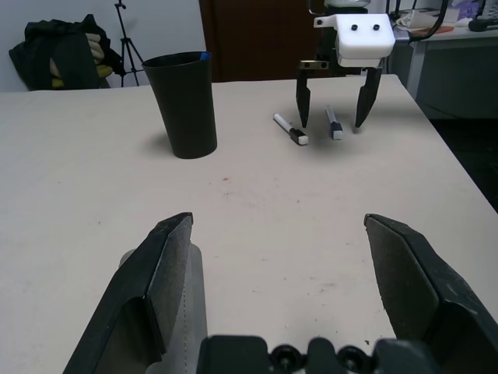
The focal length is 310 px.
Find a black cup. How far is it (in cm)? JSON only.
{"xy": [179, 77], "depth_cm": 32.3}
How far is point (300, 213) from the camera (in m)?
0.274
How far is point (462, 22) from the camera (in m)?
1.250
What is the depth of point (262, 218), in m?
0.274
